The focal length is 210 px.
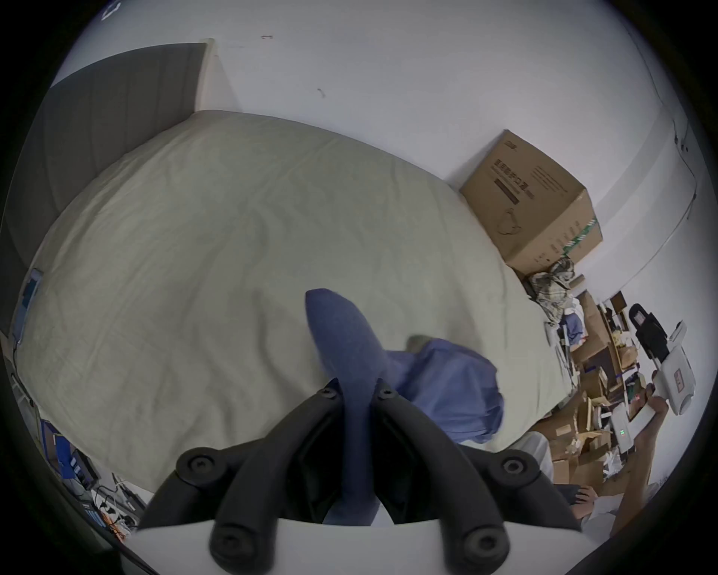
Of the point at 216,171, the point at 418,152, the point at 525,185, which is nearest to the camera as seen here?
the point at 216,171

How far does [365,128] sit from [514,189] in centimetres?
76.9

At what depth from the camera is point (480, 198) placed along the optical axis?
0.960m

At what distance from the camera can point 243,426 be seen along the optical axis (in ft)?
0.592

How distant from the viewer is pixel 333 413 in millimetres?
78

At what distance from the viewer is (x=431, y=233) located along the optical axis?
58.4 centimetres

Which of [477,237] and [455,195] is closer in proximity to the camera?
[477,237]

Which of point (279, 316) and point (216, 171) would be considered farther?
point (216, 171)

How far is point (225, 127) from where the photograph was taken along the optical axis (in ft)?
1.731

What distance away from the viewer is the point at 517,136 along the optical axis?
70.5cm

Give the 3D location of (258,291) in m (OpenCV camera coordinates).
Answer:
(-0.143, 0.004, 0.280)

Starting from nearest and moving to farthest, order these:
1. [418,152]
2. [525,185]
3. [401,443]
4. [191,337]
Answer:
[401,443], [191,337], [525,185], [418,152]

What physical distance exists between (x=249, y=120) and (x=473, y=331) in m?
1.093

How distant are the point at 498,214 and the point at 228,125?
1.239 m

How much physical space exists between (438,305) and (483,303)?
0.189 metres

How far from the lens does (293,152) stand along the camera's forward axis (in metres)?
0.550

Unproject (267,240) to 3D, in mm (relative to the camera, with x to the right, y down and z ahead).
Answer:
(-156, -82, 333)

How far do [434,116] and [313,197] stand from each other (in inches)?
33.46

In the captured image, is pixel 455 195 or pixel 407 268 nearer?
pixel 407 268

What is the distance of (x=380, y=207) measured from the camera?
54.4cm

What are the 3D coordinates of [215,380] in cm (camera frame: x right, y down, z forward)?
(-16.6, 10.7, 19.3)

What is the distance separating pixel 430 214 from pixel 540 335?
0.625 metres

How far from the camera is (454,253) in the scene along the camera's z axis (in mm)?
579
